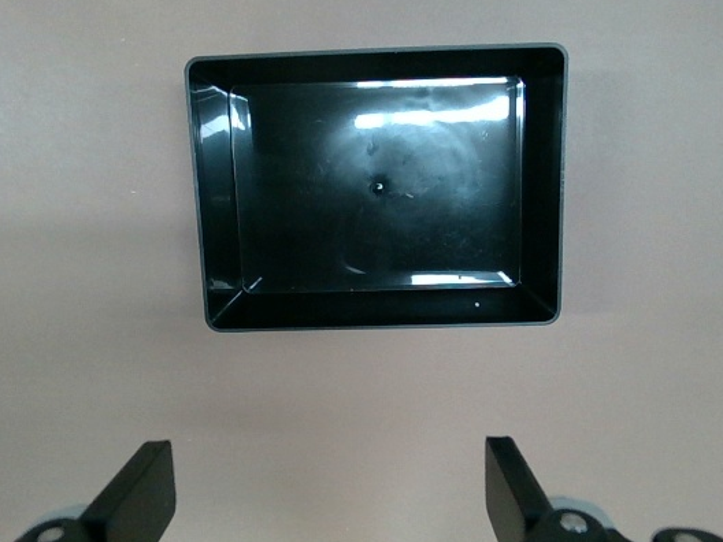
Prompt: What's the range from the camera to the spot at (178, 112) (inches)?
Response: about 21.7 inches

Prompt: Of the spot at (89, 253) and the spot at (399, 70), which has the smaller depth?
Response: the spot at (399, 70)

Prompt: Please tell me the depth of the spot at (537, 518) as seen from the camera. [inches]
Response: about 4.4 inches

